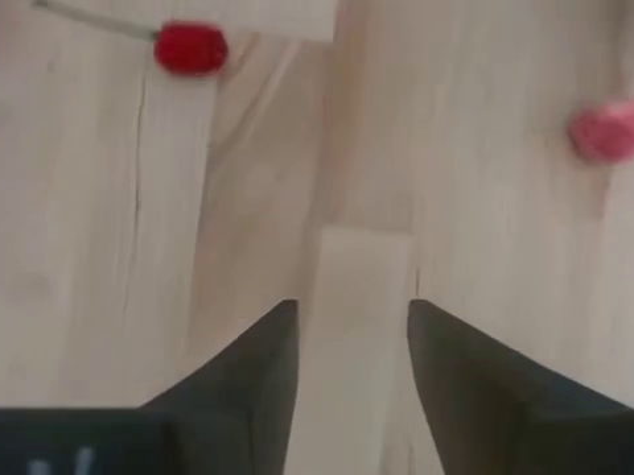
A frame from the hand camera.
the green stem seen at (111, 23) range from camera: 17.6 centimetres.
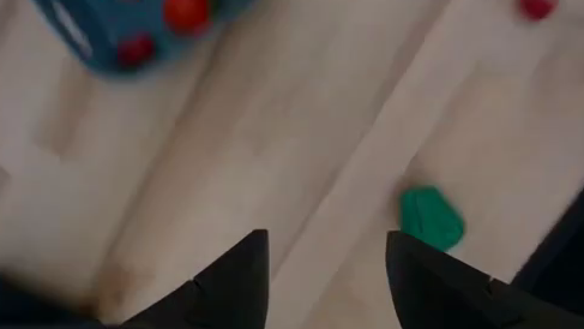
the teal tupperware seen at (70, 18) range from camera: 25.9 centimetres.
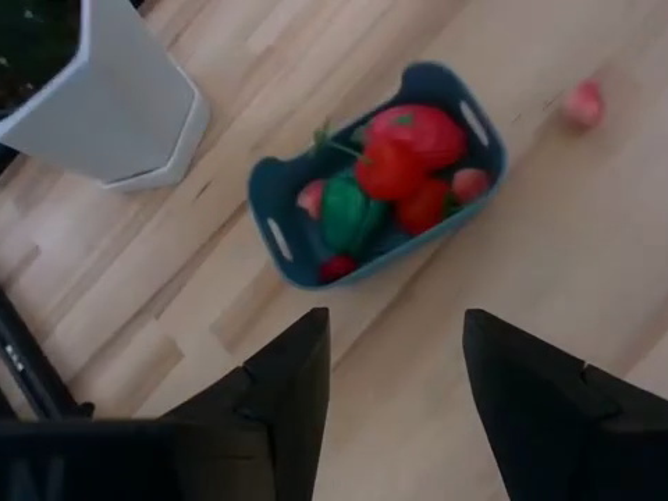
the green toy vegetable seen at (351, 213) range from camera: 29.4 centimetres.
